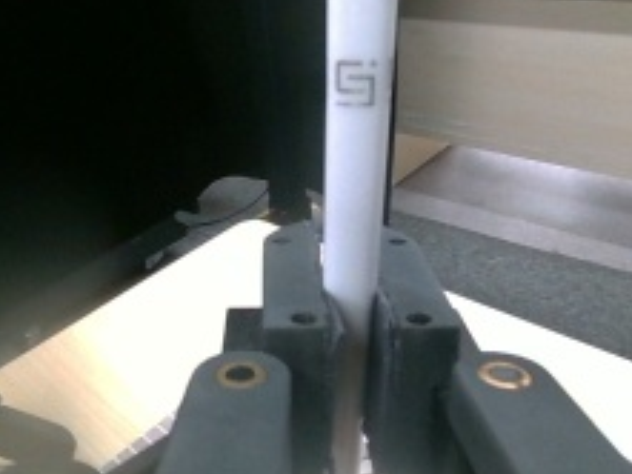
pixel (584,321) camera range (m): 1.5
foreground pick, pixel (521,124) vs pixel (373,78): pixel (373,78)
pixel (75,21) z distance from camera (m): 1.3
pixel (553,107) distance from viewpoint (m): 1.5
